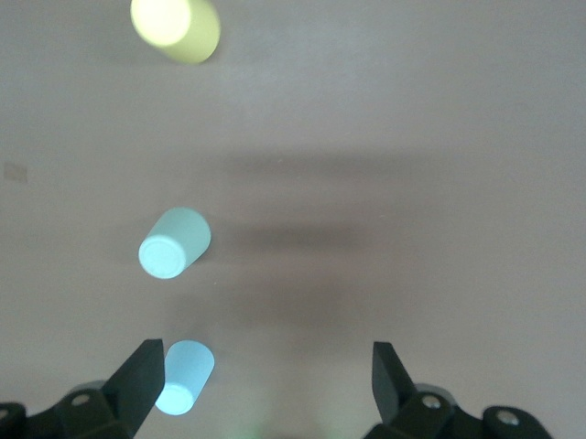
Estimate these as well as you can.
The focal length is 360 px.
Distance from the jaw tips to the yellow cup at 181,27 along the approach axis? (Unit: cm) No need to be exact. -> roughly 20 cm
Figure out the distance from the fingertips to the pale grey-green plastic tumbler at 179,237. (Unit: cm) No need to be exact. -> roughly 29 cm
Sideways adjustment for the yellow cup at 181,27? (Unit: cm) No need to be exact. -> left 10 cm
